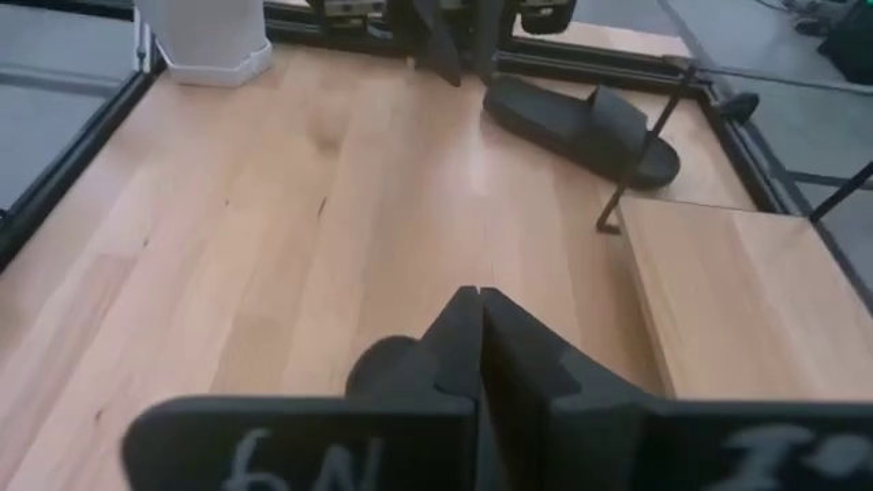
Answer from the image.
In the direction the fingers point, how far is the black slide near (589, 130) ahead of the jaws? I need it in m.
about 0.401 m
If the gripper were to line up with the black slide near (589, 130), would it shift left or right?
right
